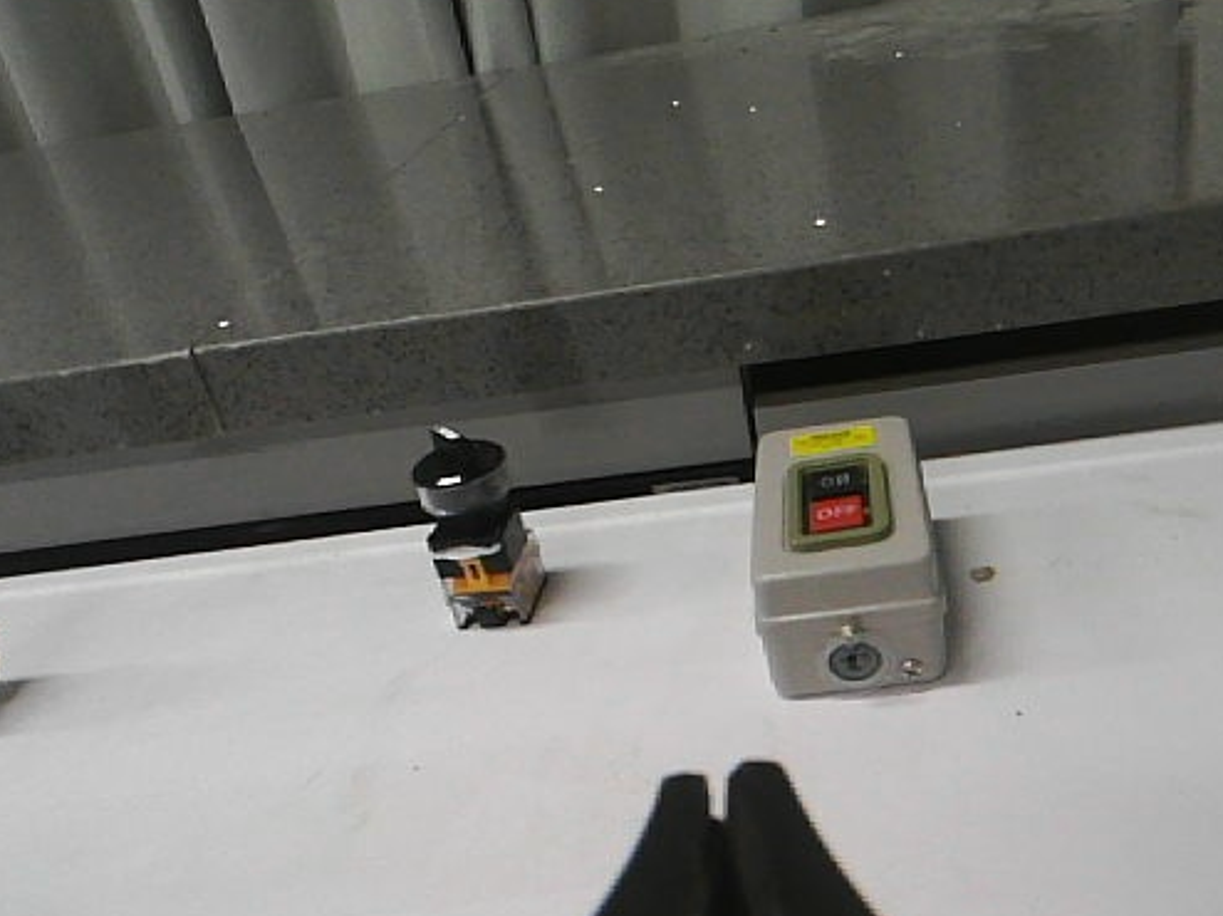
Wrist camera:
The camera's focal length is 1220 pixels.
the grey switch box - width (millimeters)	58
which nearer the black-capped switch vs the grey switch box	grey switch box
